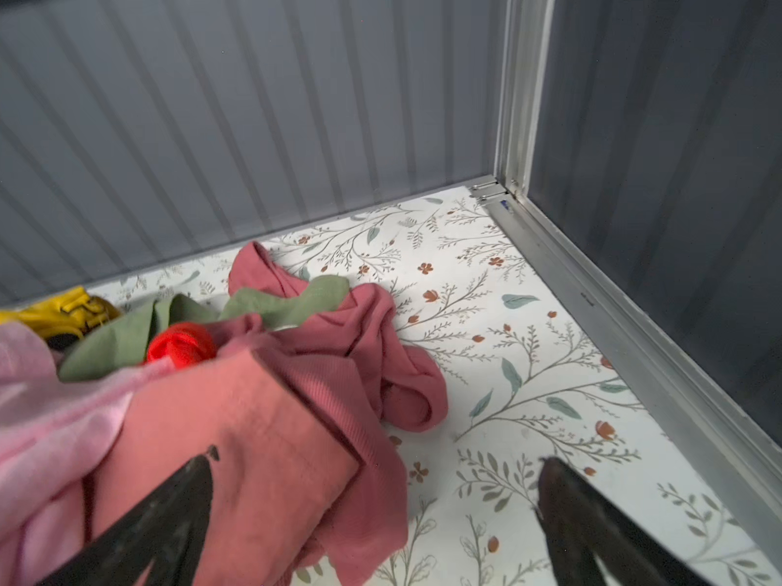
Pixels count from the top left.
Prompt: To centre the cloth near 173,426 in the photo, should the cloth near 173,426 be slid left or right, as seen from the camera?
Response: right

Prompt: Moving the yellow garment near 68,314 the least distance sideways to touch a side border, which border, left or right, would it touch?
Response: left

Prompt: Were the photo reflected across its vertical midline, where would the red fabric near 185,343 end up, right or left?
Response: right

